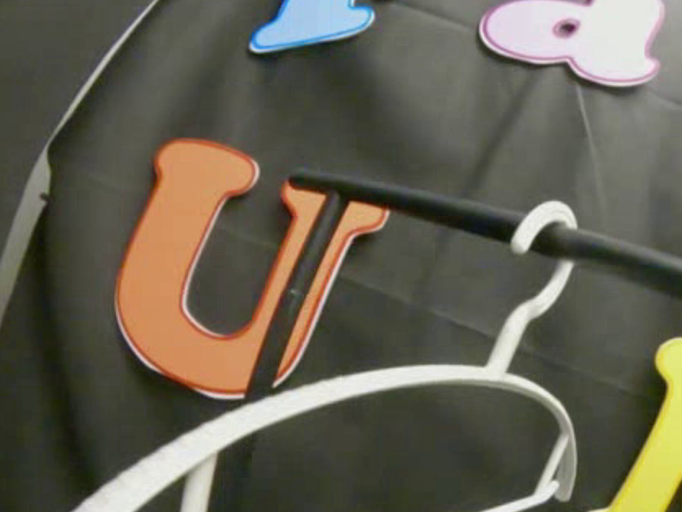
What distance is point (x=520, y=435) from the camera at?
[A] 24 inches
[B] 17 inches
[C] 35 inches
B
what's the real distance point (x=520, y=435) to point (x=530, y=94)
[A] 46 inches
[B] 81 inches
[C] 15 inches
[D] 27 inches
C
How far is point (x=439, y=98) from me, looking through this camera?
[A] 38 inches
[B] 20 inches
B
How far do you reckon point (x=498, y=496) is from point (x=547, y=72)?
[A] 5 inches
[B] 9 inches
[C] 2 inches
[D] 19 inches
D
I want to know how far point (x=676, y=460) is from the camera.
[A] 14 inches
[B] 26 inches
A
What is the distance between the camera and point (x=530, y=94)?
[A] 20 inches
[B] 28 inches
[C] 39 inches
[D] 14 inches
A
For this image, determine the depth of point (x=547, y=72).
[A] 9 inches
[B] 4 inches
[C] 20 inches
C
